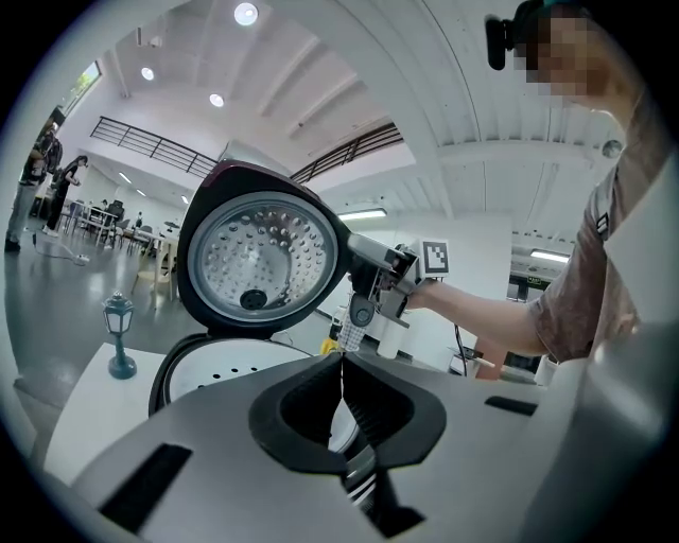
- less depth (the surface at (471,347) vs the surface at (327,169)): surface at (471,347)
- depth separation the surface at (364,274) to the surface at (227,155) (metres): 4.57
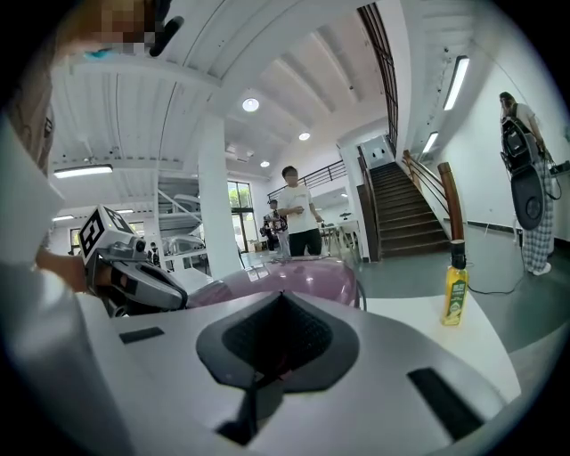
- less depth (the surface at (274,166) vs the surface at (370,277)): surface at (370,277)
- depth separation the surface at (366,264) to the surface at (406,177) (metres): 1.10
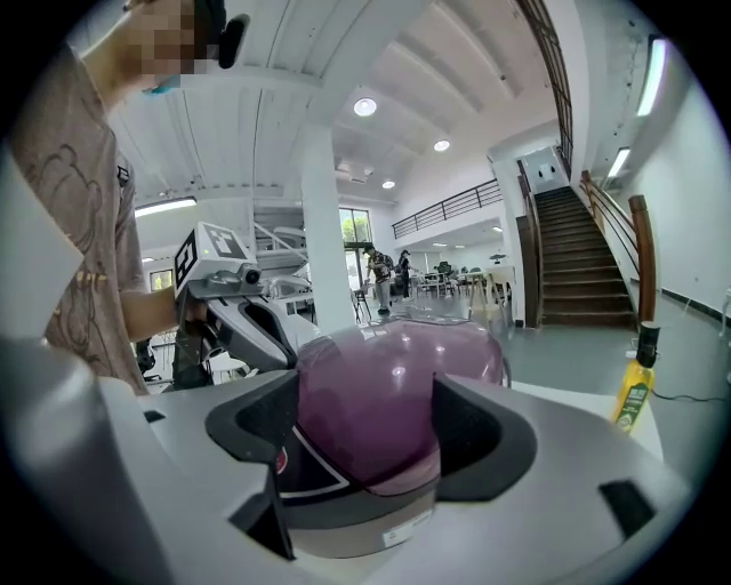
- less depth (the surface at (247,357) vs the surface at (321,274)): surface at (247,357)
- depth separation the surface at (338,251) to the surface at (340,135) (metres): 3.12
